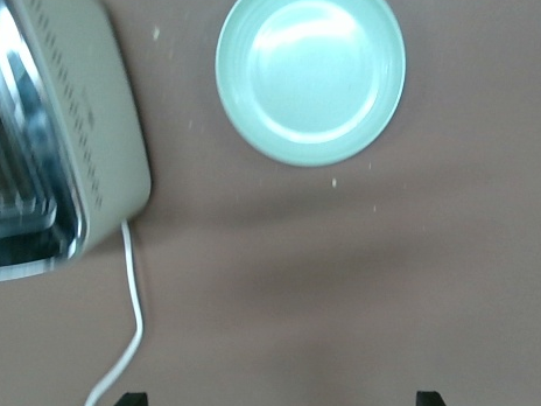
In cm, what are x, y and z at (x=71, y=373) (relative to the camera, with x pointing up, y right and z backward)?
(-23.6, -27.3, -63.3)

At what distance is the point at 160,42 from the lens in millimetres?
511

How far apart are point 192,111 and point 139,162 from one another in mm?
84

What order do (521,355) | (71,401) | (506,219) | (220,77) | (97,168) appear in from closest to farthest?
1. (97,168)
2. (220,77)
3. (506,219)
4. (521,355)
5. (71,401)

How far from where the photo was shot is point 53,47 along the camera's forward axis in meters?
0.38

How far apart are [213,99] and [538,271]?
1.477ft

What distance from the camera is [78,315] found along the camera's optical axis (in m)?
0.61

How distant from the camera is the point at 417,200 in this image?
1.739 feet

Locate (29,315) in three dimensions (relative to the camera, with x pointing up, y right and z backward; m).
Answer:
(-0.148, -0.315, -0.613)

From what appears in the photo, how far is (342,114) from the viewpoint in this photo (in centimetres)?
50.5

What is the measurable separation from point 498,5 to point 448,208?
0.744ft

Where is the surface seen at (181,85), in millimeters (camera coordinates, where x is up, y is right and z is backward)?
(130, -98, -521)

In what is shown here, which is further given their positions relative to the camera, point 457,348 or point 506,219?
point 457,348

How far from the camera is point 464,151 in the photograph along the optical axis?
1.677 feet

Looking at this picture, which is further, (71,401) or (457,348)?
(71,401)

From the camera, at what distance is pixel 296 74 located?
50.0 centimetres

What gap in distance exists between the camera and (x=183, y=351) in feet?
2.00

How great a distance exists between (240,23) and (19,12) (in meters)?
0.21

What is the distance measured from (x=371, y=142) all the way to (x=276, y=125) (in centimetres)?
11.0

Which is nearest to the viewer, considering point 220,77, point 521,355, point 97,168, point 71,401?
point 97,168

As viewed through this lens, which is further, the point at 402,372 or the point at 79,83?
the point at 402,372

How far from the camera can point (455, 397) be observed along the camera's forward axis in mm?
597

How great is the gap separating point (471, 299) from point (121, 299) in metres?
0.45
